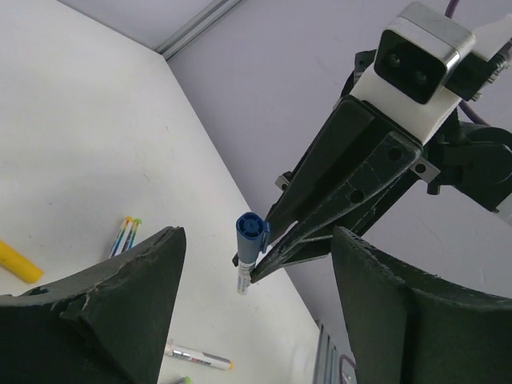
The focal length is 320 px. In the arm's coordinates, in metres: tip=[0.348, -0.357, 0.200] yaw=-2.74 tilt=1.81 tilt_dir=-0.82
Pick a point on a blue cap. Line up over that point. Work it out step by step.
Blue cap: at (253, 230)
Where the gripper would land: (239, 243)
Offset right in the image ≈ -0.009 m, ignoring height (the point only appears right of the landing spot because of the viewpoint)
Offset up in the image ≈ -0.014 m, ignoring height (the point only appears above the landing spot because of the viewpoint)
Image right, in the arm's axes = (cos(yaw), sin(yaw)) = (cos(-2.74), sin(-2.74)) = (-0.920, -0.391)
Image up, in the arm's axes = (-sin(yaw), cos(yaw)) = (0.391, -0.920)
Move = offset right × image right + offset up × image up = -0.009 × (-0.920, -0.391) + (-0.014) × (0.391, -0.920) = (0.003, 0.016) m
New position = tip + move = (0.348, -0.357) + (0.003, 0.016) = (0.351, -0.341) m
Distance to move = √(0.003² + 0.016²) = 0.016 m
Lined up before the move (within 0.02 m)? 0.016 < 0.02, so yes
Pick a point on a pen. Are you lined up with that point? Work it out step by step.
Pen: at (180, 352)
Where the gripper would land: (239, 243)
Offset right in the image ≈ 0.110 m, ignoring height (the point only appears left of the landing spot because of the viewpoint)
Offset up in the image ≈ 0.078 m, ignoring height (the point only appears below the landing spot because of the viewpoint)
Image right, in the arm's axes = (cos(yaw), sin(yaw)) = (cos(-2.74), sin(-2.74)) = (-0.920, -0.391)
Image up, in the arm's axes = (-sin(yaw), cos(yaw)) = (0.391, -0.920)
Move = offset right × image right + offset up × image up = 0.110 × (-0.920, -0.391) + 0.078 × (0.391, -0.920) = (-0.071, -0.115) m
New position = tip + move = (0.348, -0.357) + (-0.071, -0.115) = (0.277, -0.472) m
Distance to move = √((-0.071)² + (-0.115)²) = 0.135 m
Lined up (within 0.02 m)? 0.135 ≥ 0.02, so no
